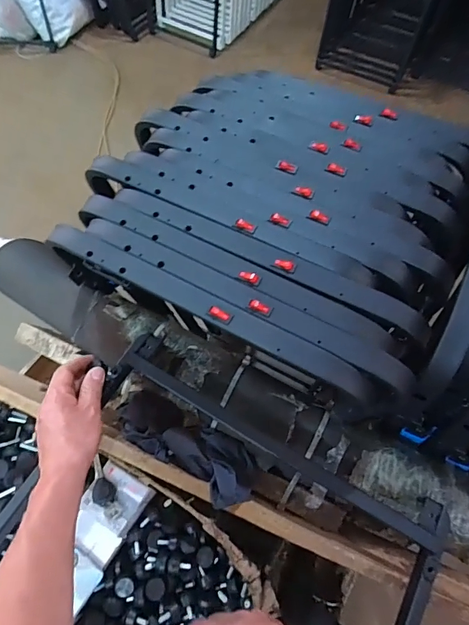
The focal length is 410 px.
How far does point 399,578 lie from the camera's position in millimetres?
512

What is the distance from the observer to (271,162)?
593 mm

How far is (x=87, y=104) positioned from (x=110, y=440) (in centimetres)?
226.8

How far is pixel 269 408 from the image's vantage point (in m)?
0.595

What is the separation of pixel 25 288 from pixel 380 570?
699 mm

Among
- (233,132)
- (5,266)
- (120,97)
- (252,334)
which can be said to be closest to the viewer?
(252,334)

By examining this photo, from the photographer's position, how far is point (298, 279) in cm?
49.3

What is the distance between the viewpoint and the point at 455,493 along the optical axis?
1.815 feet

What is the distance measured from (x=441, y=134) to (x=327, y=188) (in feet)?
0.780

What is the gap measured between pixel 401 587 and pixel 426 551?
0.058 meters

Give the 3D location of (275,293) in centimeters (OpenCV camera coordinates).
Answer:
(4.9, -2.3, 48.0)

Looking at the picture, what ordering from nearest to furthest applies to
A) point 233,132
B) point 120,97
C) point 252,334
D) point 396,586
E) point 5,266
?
point 252,334, point 396,586, point 233,132, point 5,266, point 120,97

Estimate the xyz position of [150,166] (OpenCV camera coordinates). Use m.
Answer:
(-0.122, -0.210, 0.586)

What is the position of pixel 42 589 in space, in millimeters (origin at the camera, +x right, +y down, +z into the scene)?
(-171, 246, 362)

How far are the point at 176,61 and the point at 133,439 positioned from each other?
2.531 meters

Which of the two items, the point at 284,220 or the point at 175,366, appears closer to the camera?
the point at 284,220

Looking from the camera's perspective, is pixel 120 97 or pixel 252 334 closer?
pixel 252 334

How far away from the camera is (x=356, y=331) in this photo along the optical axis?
0.459 m

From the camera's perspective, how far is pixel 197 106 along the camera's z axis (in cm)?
66.1

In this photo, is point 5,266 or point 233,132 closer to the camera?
point 233,132

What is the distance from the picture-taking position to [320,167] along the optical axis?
0.590 meters

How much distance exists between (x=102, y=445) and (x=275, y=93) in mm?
621

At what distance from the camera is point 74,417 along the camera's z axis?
0.481m
